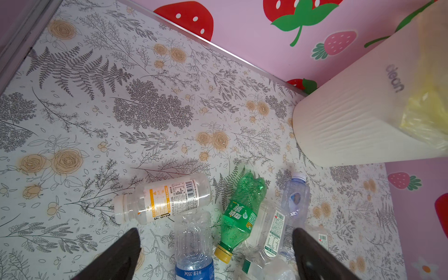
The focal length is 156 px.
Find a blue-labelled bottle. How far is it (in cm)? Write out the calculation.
Position in the image: (194, 242)
Edges: (174, 246), (211, 244)
Size in the image = √((211 − 174)² + (246 − 244)²) = 37 px
True size ≈ 6.0 cm
Distance = focal length × true size ÷ size in the image = 156 × 6.0 ÷ 37 = 25.3 cm
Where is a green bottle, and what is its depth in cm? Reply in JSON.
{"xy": [241, 213], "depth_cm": 28.8}
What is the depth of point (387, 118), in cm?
28.3
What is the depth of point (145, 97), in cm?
33.0
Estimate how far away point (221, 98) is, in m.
0.403
